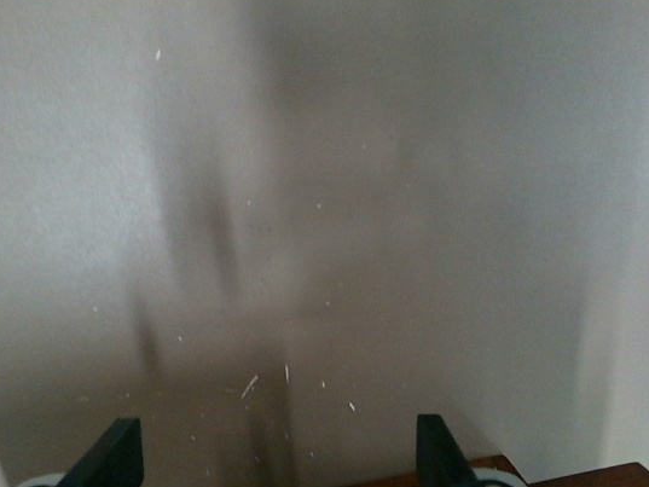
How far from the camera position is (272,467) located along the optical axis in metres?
0.288

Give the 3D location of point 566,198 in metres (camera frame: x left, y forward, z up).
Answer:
(-0.139, 0.273, 0.025)

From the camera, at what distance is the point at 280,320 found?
10.32 inches

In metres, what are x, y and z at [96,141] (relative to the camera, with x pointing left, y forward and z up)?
(0.109, 0.219, 0.048)

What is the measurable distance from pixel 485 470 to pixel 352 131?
21.6 cm

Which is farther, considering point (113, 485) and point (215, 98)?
point (215, 98)

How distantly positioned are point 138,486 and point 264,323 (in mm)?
123

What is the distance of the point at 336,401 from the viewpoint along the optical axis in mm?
283

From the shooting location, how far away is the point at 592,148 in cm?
26.8

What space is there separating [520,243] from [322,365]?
5.35 inches

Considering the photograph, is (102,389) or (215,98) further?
(102,389)

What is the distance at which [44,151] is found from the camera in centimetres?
21.6

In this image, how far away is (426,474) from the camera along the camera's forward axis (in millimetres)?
134

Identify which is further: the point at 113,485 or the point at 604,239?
the point at 604,239

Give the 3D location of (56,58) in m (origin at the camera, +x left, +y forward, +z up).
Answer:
(0.120, 0.207, 0.083)

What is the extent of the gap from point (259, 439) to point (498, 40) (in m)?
0.259

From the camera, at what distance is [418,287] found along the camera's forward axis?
0.272 meters

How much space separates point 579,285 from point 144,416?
273mm

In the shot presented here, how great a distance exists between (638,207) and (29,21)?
33.4 centimetres

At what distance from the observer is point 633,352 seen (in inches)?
12.33

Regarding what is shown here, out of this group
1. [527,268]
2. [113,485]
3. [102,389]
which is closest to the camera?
[113,485]

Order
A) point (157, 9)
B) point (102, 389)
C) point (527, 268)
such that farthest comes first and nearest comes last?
point (527, 268)
point (102, 389)
point (157, 9)

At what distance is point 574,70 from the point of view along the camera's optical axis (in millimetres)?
253
